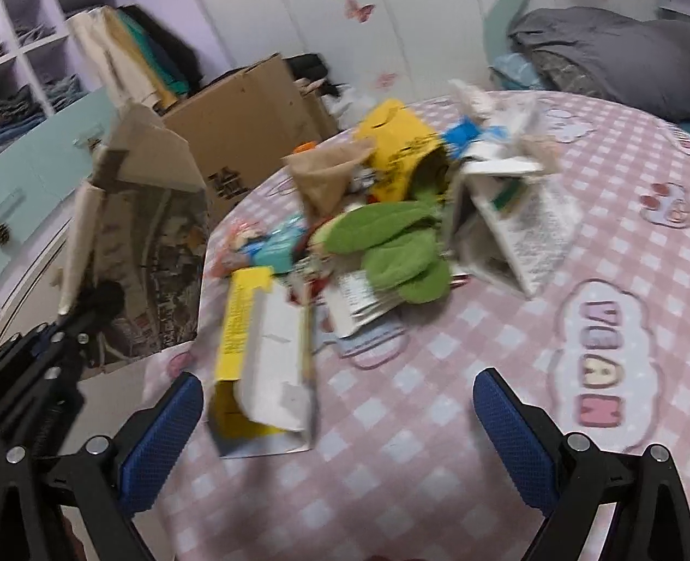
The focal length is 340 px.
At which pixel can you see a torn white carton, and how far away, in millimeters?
(506, 221), 145 millimeters

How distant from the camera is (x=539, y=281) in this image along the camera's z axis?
157 millimetres

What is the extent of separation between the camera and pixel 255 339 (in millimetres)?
149

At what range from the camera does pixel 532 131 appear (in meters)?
0.151

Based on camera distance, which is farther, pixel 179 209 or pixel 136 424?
pixel 179 209

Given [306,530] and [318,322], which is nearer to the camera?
[306,530]

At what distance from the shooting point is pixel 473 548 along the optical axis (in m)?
0.088

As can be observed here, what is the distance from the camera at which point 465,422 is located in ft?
0.419

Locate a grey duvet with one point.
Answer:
(626, 63)

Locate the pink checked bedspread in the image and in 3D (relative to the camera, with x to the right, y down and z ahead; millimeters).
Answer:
[516, 342], at (82, 30, 143)

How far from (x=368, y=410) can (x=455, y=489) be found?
0.056m

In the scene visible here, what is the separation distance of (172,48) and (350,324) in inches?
53.29

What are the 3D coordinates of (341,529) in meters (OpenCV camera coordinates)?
(-0.001, 0.103, 0.111)

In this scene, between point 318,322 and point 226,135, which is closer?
point 318,322

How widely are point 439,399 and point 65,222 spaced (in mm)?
985

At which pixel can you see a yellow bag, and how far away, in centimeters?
(400,155), 20.2 centimeters

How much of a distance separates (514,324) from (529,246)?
0.039m

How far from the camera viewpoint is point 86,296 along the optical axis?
12.9 centimetres

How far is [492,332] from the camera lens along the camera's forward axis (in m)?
0.153

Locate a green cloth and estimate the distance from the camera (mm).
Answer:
[391, 248], 170 mm

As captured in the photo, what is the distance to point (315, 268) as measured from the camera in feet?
0.695

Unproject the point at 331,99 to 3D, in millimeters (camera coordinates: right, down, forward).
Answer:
(-51, -709, 1185)
